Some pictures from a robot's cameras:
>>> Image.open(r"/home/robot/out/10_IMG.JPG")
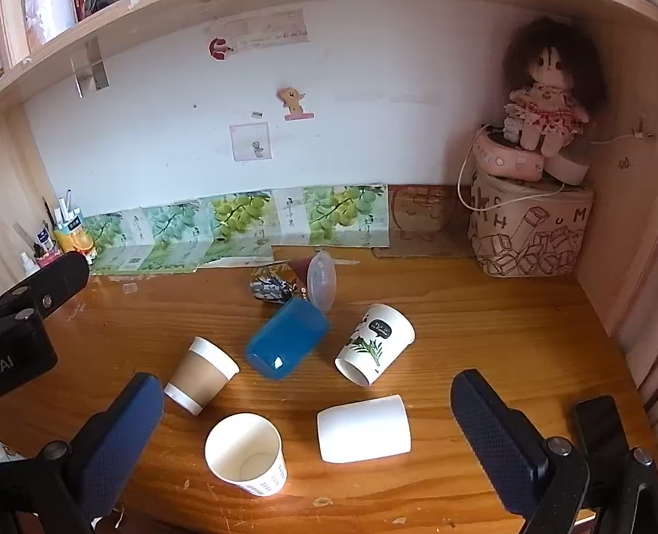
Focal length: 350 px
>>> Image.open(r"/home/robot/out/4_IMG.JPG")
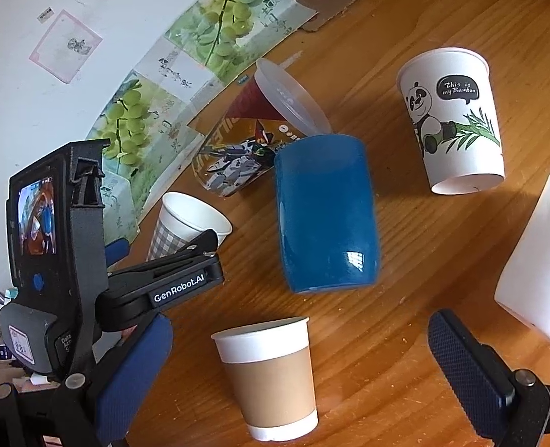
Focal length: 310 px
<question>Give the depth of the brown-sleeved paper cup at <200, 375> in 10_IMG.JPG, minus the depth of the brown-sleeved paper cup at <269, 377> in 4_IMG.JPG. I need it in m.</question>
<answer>0.195 metres.</answer>
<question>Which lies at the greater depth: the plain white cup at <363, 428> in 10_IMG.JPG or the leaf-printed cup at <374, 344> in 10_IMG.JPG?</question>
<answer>The leaf-printed cup.</answer>
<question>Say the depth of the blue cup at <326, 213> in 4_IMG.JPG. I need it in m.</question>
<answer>0.188 metres.</answer>
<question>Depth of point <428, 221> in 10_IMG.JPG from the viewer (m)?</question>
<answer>0.642 metres.</answer>
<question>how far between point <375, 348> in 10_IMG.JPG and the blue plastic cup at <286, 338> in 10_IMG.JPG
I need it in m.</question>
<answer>0.109 metres.</answer>
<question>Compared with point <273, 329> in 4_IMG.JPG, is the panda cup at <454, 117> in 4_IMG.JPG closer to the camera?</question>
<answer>Yes.</answer>
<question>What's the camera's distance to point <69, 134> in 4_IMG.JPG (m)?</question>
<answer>0.341 metres.</answer>
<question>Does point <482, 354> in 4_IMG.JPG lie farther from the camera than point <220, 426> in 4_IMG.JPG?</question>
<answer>No.</answer>
